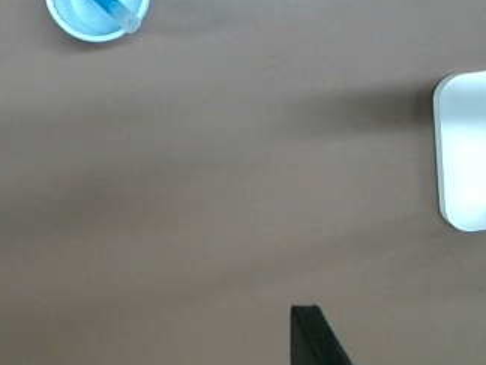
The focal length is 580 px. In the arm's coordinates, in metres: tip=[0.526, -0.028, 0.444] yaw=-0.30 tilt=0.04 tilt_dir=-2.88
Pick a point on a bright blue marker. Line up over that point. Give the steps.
Bright blue marker: at (116, 9)
Spot straight below the gripper: (159, 103)
Error right in the picture ≈ -0.036 m
Error up in the picture ≈ 0.096 m
Picture right, in the arm's axes = (cos(yaw), sin(yaw)) = (cos(-0.30), sin(-0.30)) = (0.955, -0.296)
Picture up, in the arm's axes = (-sin(yaw), cos(yaw)) = (0.296, 0.955)
Move = error right × picture right + error up × picture up = -0.036 × (0.955, -0.296) + 0.096 × (0.296, 0.955) = (-0.006, 0.102) m
Goal = tip + move = (0.526, -0.028) + (-0.006, 0.102) = (0.520, 0.074) m
Distance to move = √((-0.006)² + 0.102²) = 0.102 m
Lined up before the move (within 0.02 m)? 0.102 ≥ 0.02, so no
